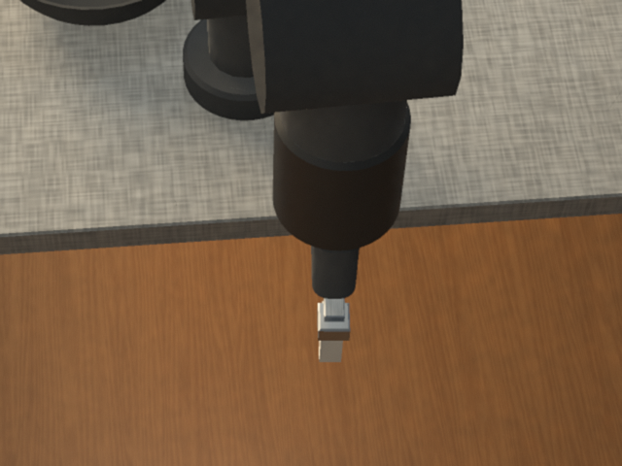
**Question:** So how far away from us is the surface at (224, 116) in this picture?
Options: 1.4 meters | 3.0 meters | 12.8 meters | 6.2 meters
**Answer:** 1.4 meters

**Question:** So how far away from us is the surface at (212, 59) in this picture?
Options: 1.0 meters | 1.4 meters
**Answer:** 1.4 meters

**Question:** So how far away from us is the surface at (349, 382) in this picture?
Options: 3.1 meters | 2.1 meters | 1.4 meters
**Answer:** 2.1 meters

